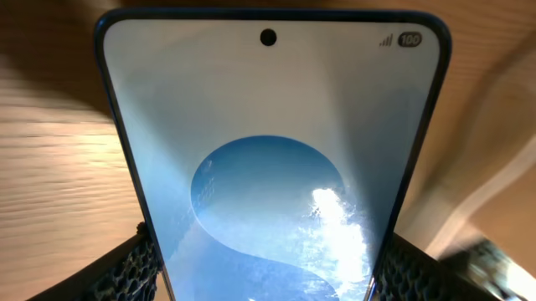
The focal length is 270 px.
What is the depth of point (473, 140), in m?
0.268
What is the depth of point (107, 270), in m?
0.066
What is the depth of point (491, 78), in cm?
20.5
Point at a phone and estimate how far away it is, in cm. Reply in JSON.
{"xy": [272, 101], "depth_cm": 5.8}
